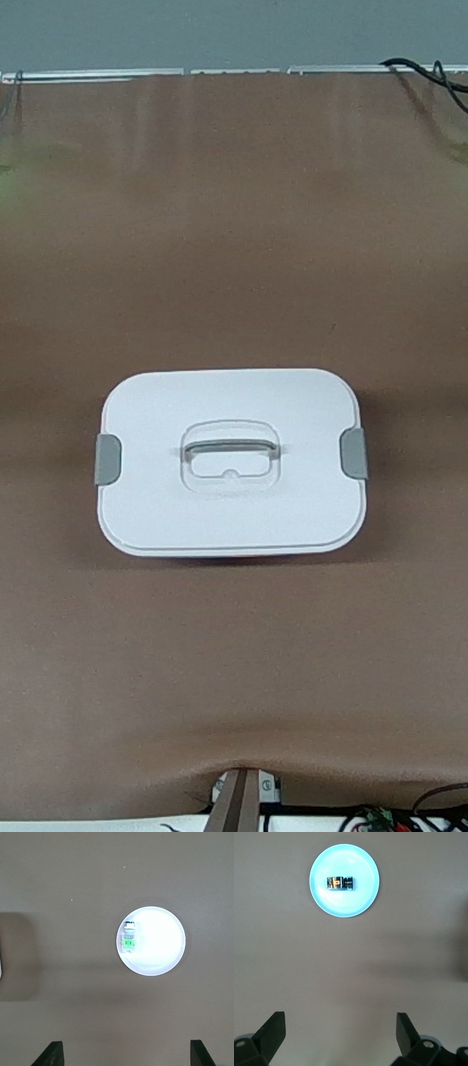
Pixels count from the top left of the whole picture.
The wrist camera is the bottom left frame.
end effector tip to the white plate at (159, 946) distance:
44.3 cm
